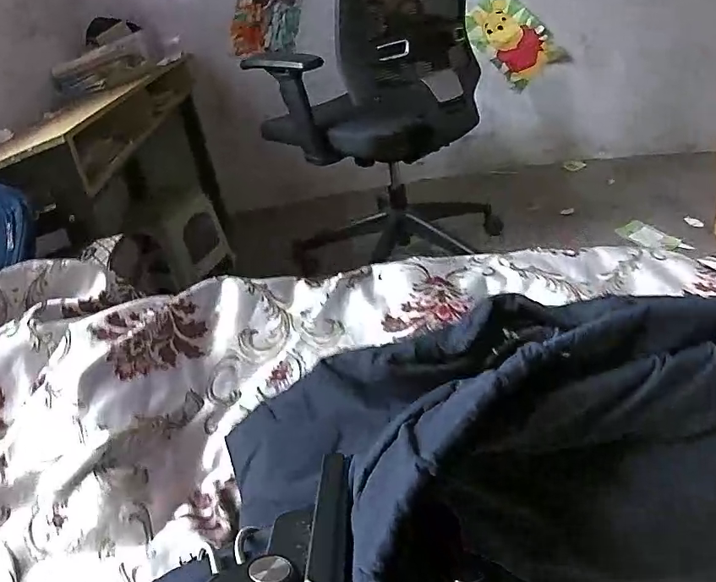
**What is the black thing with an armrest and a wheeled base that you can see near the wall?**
It is an office chair.

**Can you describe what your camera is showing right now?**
I see a dark navy padded garment lying on a bed with a white floral cover, with a black office chair, a cluttered wooden desk and a stool behind it, and a Winnie the Pooh picture on the wall.

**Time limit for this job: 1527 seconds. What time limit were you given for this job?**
The time limit for this job is 1527 seconds.

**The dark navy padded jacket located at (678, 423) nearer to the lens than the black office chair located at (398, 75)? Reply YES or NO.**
YES

